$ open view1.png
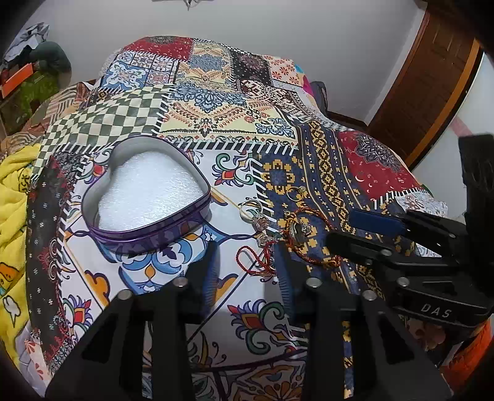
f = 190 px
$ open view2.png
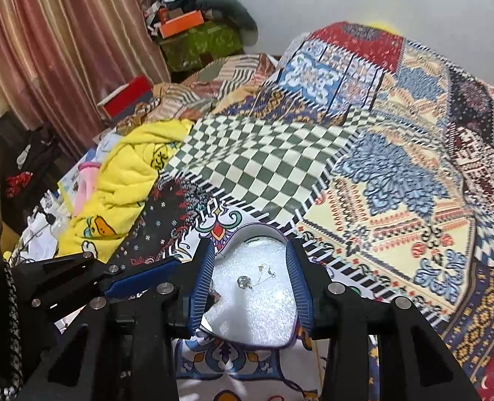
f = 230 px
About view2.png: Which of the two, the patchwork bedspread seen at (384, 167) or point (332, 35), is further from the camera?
Point (332, 35) is deeper.
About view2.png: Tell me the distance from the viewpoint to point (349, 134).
0.243m from the camera.
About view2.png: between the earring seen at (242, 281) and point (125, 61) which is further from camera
My answer is point (125, 61).
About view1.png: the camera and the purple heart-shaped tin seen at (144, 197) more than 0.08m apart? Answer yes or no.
yes
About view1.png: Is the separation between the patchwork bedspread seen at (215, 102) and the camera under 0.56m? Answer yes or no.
yes
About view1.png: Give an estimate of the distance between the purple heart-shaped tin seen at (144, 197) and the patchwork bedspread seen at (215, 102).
It comes to 0.167m.
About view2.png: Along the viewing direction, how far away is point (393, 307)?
That's 0.064m.
